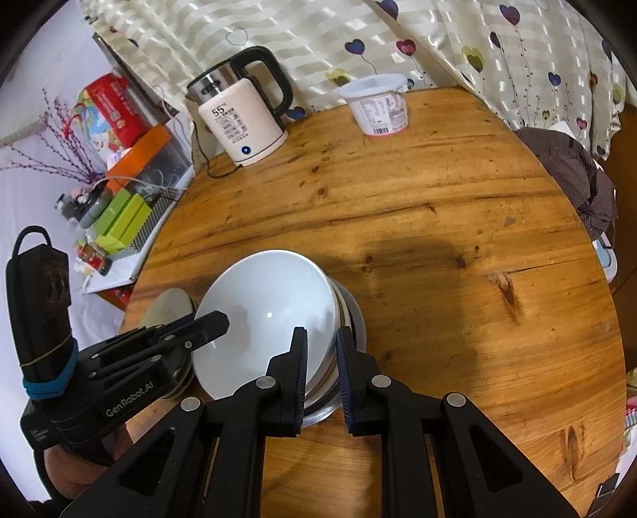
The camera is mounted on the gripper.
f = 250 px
Please tell me the depth of the surface at (x=366, y=385) as seen from the camera. Report lengths in meters.

About 0.078m

What distance is the surface at (x=404, y=328) from the camera at? Report lengths in meters.

About 0.186m

How far is the surface at (x=218, y=322) from me, looking through this camera? Report lengths in meters.

About 0.161m

